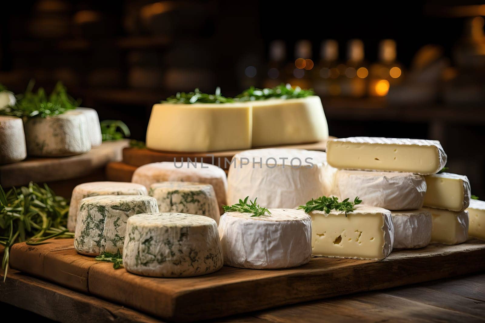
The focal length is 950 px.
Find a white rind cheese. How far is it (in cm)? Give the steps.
Position in the image: (387, 154)
Edge pixels: (327, 151), (446, 157)
Size in the image = sqrt((446 - 327)^2 + (157 - 151)^2) = 119 px
Real size ≈ 13.7 cm
Depth = focal length * real size / size in the image = 950 * 13.7 / 119 = 109.4 cm
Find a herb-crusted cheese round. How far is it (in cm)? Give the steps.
Position in the image: (172, 245)
Edge pixels: (125, 244), (219, 247)
Size in the image = sqrt((219 - 125)^2 + (247 - 244)^2) = 94 px
Real size ≈ 9.4 cm
Depth = focal length * real size / size in the image = 950 * 9.4 / 94 = 95.0 cm
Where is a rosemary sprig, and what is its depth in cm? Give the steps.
Position in the image: (329, 205)
Edge pixels: (298, 207), (361, 202)
Size in the image = sqrt((361 - 298)^2 + (207 - 202)^2) = 63 px
Real size ≈ 6.9 cm
Depth = focal length * real size / size in the image = 950 * 6.9 / 63 = 104.0 cm
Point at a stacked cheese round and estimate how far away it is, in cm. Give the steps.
Position in the image: (276, 176)
Edge pixels: (227, 179), (322, 174)
Size in the image = sqrt((322 - 227)^2 + (179 - 174)^2) = 95 px
Real size ≈ 11.2 cm
Depth = focal length * real size / size in the image = 950 * 11.2 / 95 = 112.0 cm
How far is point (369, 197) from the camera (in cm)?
106.5
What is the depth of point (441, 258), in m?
1.061
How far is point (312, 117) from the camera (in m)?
1.351
